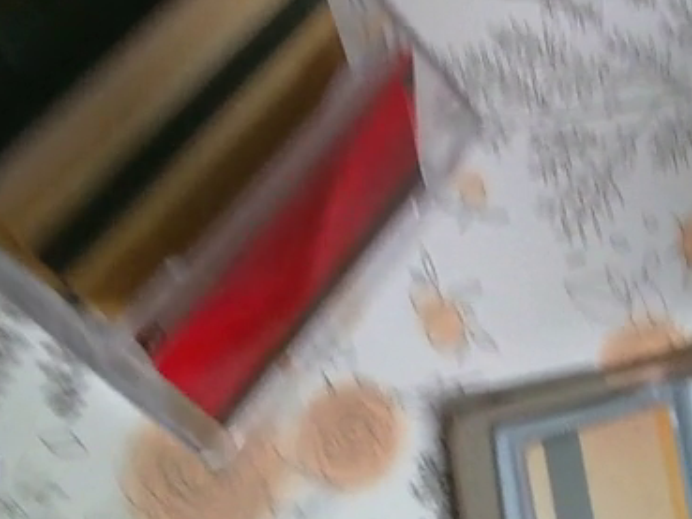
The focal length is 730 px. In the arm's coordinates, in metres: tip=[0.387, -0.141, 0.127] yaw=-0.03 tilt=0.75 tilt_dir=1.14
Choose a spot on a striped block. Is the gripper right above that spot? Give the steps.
Striped block: pixel (175, 143)
Where the gripper would land: (228, 388)
Error right in the picture ≈ -0.017 m
Error up in the picture ≈ 0.051 m
Picture right, in the arm's axes = (cos(yaw), sin(yaw)) = (cos(-0.03), sin(-0.03)) = (1.000, -0.030)
Picture up, in the arm's axes = (-sin(yaw), cos(yaw)) = (0.030, 1.000)
Move = error right × picture right + error up × picture up = -0.017 × (1.000, -0.030) + 0.051 × (0.030, 1.000) = (-0.015, 0.052) m
Goal = tip + move = (0.387, -0.141) + (-0.015, 0.052) = (0.372, -0.089) m
Length of the move = √((-0.015)² + 0.052²) = 0.054 m
Lined up (within 0.02 m)? 0.054 ≥ 0.02, so no
